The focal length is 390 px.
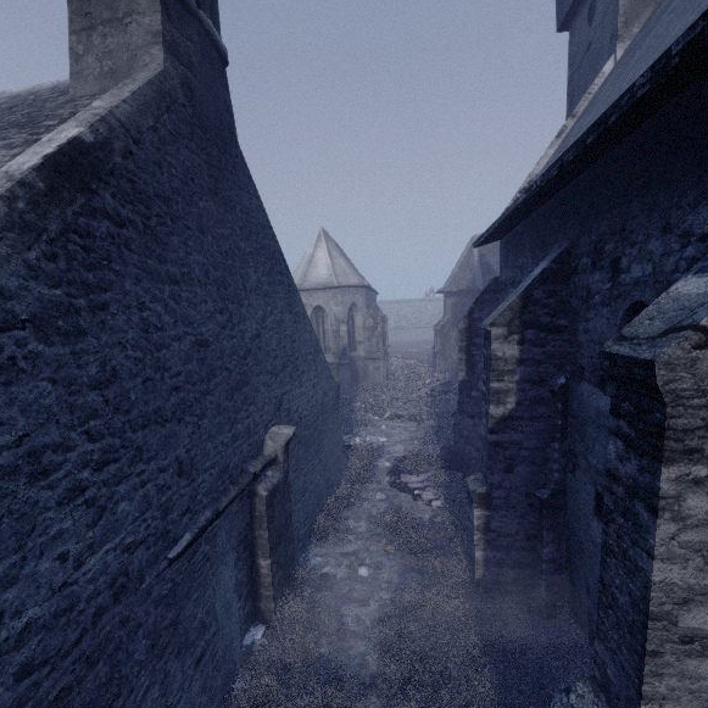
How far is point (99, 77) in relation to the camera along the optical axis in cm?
490

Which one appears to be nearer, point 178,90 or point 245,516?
point 178,90

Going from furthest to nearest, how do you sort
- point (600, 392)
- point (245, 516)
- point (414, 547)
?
point (414, 547) > point (245, 516) > point (600, 392)

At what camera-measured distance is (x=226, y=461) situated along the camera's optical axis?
222 inches

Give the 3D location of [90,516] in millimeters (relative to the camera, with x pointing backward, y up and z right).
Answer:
(-3033, -1302, -2111)

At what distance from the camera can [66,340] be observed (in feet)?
9.56

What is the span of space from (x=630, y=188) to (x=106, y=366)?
225 inches

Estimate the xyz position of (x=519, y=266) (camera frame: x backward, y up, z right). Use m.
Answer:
(-8.98, 1.96, 3.73)

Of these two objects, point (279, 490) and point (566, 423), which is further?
point (279, 490)

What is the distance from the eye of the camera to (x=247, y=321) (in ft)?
21.8

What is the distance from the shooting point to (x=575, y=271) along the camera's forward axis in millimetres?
5998

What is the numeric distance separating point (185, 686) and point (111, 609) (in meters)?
1.91

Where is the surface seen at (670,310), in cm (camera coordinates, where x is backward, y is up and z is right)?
(-255, 27, 202)

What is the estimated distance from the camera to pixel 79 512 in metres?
2.93

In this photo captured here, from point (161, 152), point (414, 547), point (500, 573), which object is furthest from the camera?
point (414, 547)

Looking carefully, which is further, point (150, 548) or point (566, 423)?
point (566, 423)

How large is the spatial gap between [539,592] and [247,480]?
17.5 ft

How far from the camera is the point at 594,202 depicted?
17.7ft

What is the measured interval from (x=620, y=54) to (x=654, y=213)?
8.46 metres

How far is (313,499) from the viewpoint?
384 inches

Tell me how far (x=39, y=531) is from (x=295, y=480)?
6263mm

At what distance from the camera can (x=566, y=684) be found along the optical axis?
16.5 feet

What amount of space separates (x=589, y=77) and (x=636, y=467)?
12.6 metres
